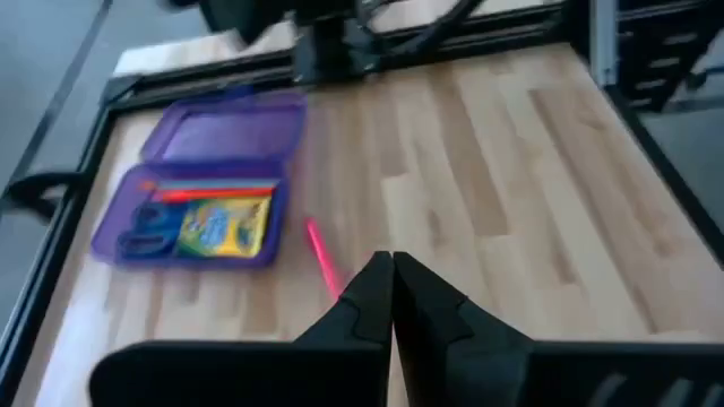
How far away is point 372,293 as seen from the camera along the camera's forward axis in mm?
75

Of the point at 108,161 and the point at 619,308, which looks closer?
the point at 619,308

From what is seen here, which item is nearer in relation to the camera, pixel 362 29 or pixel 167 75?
pixel 362 29

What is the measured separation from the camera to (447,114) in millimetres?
503

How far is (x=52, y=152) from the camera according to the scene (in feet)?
6.142

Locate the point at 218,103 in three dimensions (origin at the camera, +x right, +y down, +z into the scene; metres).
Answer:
(-0.223, -0.158, 0.560)

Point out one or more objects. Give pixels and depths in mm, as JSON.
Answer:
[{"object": "yellow-green crayon box", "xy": [226, 226], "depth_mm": 415}]

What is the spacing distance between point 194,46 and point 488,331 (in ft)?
2.445

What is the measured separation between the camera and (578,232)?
0.390 meters

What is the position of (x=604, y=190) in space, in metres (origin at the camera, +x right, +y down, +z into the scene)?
(0.272, -0.018, 0.411)

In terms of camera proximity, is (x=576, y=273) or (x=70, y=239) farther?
(x=70, y=239)

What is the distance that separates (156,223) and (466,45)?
496 millimetres

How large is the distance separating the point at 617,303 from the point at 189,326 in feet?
1.425

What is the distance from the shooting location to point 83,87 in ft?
7.013

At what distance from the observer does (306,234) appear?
0.433m

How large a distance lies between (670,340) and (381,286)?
38.2cm

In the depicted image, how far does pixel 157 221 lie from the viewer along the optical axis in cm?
44.3

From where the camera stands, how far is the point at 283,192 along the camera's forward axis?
0.445m
